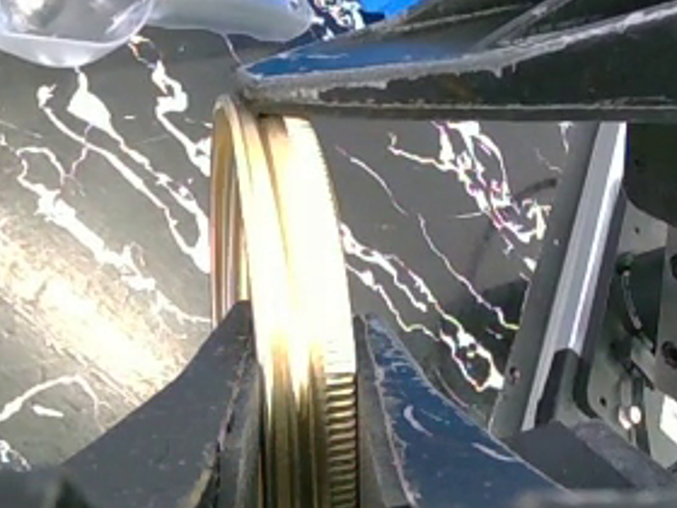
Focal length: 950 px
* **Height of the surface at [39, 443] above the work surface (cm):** 0.0
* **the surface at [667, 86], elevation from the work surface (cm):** 26.6
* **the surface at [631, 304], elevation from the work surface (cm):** 2.1
